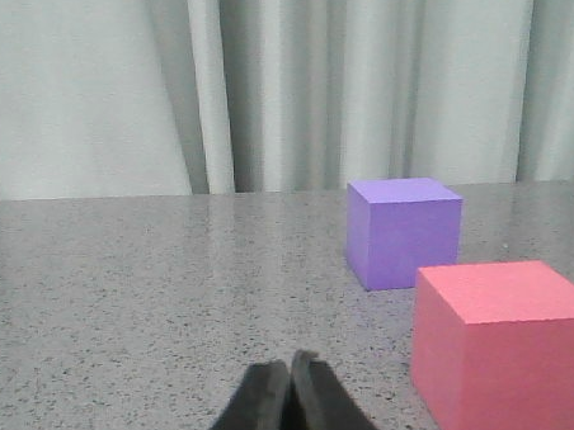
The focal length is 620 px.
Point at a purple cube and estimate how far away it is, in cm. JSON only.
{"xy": [403, 220], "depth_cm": 39.3}
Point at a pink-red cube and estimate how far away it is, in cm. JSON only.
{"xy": [512, 344], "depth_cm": 23.7}
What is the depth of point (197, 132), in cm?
64.9
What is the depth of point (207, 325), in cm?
36.3
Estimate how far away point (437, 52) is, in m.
0.652
